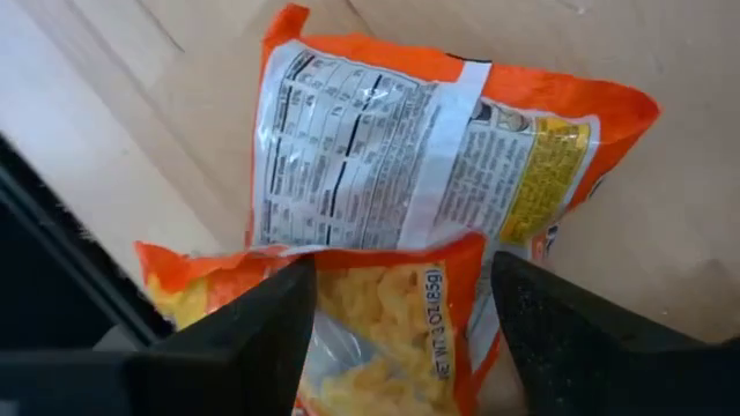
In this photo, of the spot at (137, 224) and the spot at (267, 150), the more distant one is the spot at (137, 224).
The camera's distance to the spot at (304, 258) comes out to 10 cm.
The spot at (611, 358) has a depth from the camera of 6 cm.
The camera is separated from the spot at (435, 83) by 11 cm.
